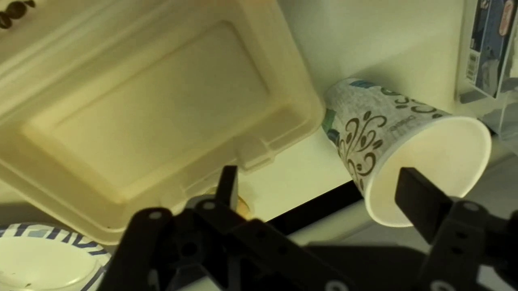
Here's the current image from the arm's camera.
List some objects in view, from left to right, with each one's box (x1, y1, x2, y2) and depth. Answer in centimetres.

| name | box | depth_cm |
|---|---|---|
| white patterned paper plate | [0, 224, 111, 291] | 28.9 |
| clear plastic box | [0, 0, 324, 244] | 23.4 |
| patterned paper cup | [323, 79, 491, 227] | 19.5 |
| clear plastic box | [456, 0, 518, 154] | 26.1 |
| blue package | [466, 0, 517, 98] | 23.7 |

